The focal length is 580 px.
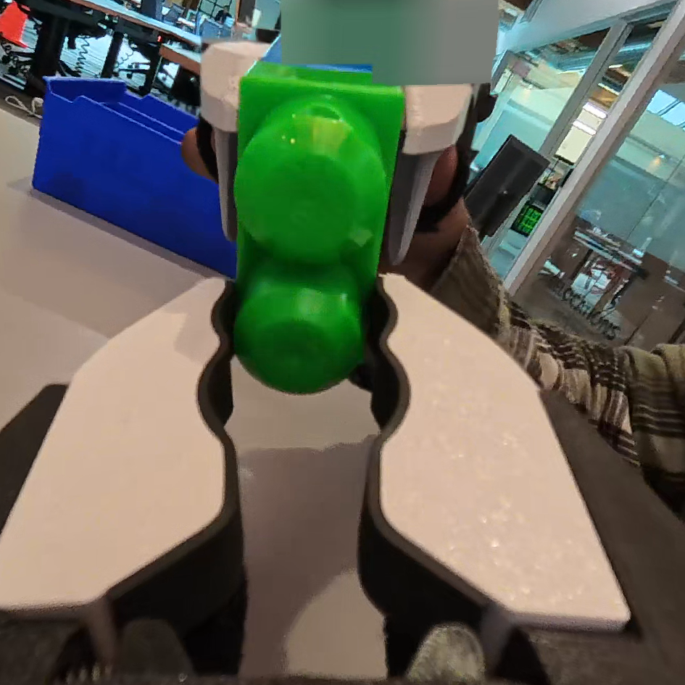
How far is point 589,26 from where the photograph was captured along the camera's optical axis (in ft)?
15.957

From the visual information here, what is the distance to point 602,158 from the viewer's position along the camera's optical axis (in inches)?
159.45

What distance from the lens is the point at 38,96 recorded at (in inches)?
147.36

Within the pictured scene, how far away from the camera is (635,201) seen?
4153 millimetres

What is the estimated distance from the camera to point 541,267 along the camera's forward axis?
4.421 meters

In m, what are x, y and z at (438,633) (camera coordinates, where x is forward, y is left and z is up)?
(0.062, -0.010, -0.030)

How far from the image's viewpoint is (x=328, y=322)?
114 mm

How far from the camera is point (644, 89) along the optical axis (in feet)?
12.672

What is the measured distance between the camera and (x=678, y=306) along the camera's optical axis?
3413 mm

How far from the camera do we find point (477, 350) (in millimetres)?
105
